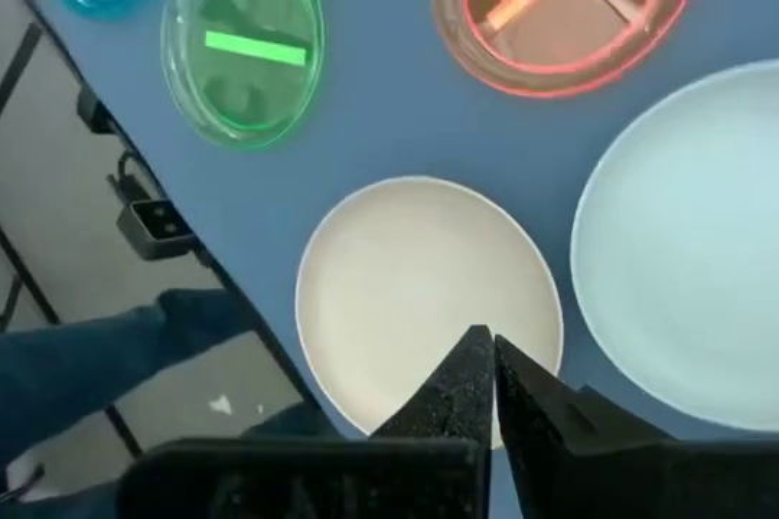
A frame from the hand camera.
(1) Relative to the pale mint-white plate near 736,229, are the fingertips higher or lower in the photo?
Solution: The fingertips are lower in the photo.
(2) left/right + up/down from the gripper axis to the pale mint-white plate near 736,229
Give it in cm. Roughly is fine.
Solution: It's 16cm to the right and 2cm down.
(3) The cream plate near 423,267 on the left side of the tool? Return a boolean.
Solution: True
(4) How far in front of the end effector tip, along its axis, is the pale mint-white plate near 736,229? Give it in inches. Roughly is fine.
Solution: Approx. 6in.
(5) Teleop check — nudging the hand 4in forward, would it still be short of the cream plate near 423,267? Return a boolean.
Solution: True
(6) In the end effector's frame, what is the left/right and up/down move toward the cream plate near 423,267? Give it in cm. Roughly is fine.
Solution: It's 2cm to the left and 7cm down.
